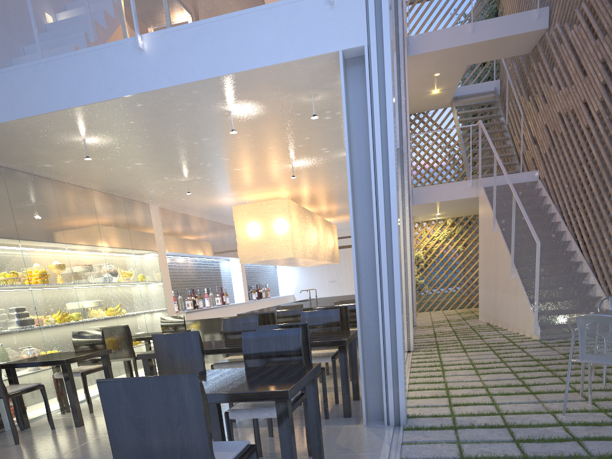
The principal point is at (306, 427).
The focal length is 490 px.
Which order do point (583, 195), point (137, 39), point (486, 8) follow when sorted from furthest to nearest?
1. point (486, 8)
2. point (583, 195)
3. point (137, 39)

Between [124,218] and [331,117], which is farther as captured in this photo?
[124,218]

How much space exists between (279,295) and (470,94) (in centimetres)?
349

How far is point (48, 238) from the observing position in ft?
8.74

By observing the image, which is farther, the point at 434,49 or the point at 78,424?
the point at 434,49

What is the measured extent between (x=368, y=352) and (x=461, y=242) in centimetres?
583

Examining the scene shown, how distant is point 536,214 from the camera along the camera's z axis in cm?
439

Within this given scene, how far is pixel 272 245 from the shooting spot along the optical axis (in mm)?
3748

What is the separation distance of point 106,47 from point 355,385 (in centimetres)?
155

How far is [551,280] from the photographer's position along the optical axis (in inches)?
151

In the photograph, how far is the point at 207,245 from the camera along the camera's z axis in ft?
15.3

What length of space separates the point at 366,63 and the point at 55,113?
44.8 inches

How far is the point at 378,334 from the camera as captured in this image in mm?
1832

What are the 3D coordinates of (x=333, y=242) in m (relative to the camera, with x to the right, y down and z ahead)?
(0.30, -2.04, 5.45)

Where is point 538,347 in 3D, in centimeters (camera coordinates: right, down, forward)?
(153, -52, 323)

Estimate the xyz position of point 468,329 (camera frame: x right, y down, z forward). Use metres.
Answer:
(1.50, -0.90, 4.54)

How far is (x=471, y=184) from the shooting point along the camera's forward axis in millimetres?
4921

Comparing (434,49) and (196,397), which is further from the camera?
(434,49)

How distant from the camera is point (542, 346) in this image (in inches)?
126

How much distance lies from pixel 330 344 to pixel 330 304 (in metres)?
2.10

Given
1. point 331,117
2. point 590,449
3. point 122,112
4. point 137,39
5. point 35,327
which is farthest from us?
point 35,327

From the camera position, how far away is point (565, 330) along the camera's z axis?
11.4 ft

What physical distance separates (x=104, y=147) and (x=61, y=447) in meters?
1.39
